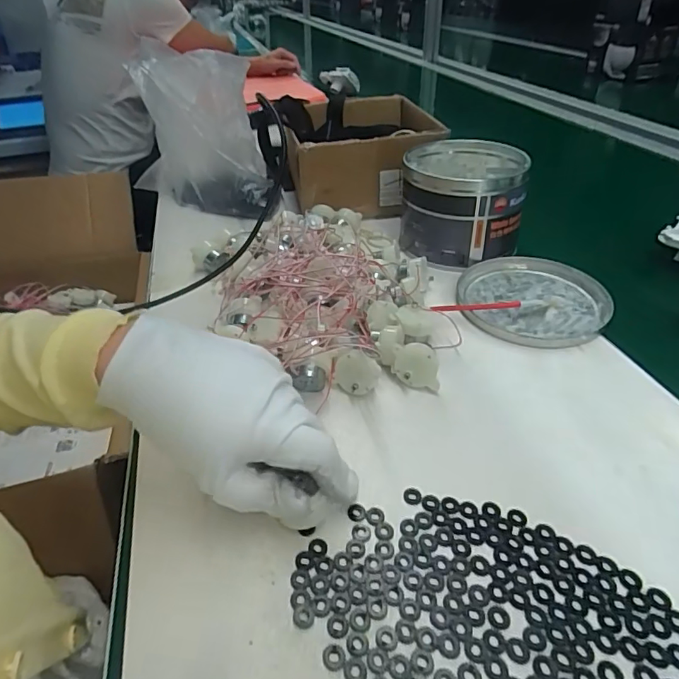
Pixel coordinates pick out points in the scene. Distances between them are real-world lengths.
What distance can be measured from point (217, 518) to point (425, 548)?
0.123 metres

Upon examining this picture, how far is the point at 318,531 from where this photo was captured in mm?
308

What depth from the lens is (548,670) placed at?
260mm

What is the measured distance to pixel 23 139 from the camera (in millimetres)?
1340

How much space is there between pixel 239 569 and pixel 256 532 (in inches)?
0.88

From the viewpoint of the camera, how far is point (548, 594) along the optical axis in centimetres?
28.5

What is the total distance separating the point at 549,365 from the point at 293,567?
0.251m

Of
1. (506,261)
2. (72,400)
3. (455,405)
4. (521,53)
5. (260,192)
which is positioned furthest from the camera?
(521,53)

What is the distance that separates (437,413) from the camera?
387 mm

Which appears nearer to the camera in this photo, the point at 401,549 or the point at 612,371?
the point at 401,549

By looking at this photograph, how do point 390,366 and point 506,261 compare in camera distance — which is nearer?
point 390,366

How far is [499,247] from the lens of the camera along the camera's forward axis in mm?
515

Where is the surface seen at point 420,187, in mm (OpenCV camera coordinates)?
(82, -157, 497)

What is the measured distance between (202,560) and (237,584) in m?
0.026

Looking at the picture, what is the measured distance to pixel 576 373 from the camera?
406 mm

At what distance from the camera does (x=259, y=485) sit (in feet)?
0.933

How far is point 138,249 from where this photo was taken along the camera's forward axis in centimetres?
74.3

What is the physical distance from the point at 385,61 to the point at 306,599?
6.248 ft

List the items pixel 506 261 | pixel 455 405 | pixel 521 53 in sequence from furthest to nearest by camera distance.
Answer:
pixel 521 53 > pixel 506 261 > pixel 455 405

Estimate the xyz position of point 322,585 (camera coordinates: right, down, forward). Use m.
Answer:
(-0.010, 0.127, 0.287)

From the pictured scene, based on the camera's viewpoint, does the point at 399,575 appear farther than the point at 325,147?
No

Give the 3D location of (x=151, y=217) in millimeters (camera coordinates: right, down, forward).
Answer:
(-285, -187, 720)

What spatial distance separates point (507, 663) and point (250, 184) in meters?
0.544
